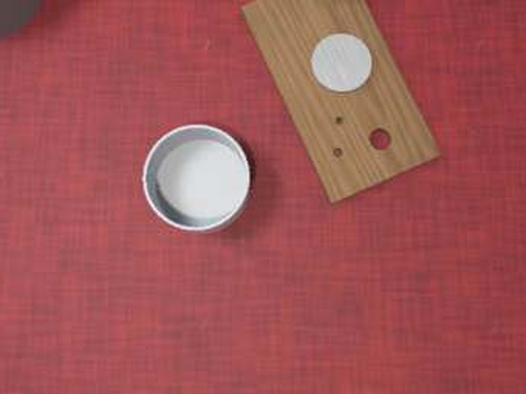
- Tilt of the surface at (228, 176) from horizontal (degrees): 0
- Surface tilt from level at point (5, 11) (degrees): 89
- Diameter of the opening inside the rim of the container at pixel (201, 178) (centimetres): 6.1
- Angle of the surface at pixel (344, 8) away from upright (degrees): 89
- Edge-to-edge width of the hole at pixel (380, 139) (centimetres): 1.5
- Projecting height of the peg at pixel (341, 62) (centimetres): 0.6
